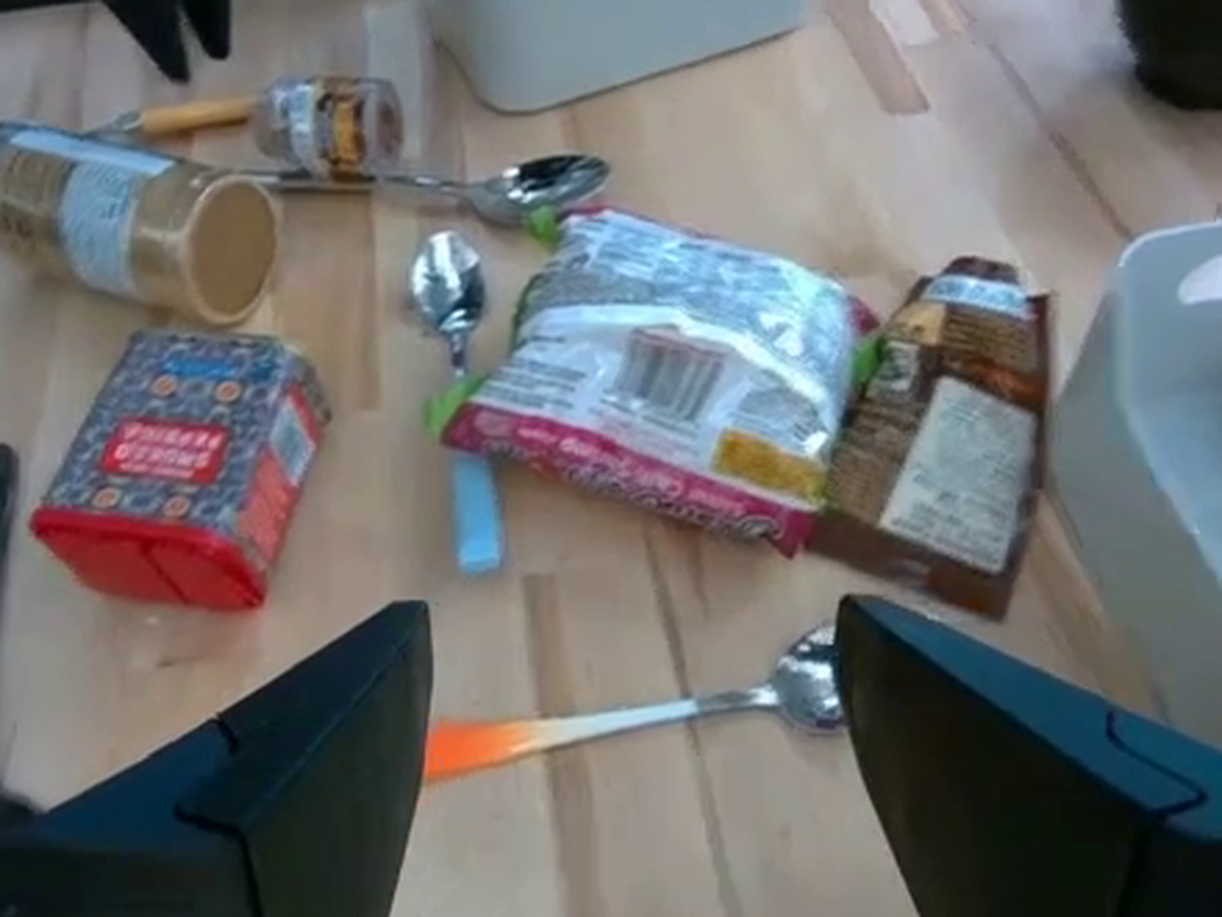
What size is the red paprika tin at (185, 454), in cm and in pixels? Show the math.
Actual size ≈ 9.1 cm
Opposite edges: (133, 600), (227, 338)
Apparent size = √((227 - 133)² + (600 - 338)²) = 278 px
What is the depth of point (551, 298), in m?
0.296
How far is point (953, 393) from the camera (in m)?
0.313
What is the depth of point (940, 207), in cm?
38.5
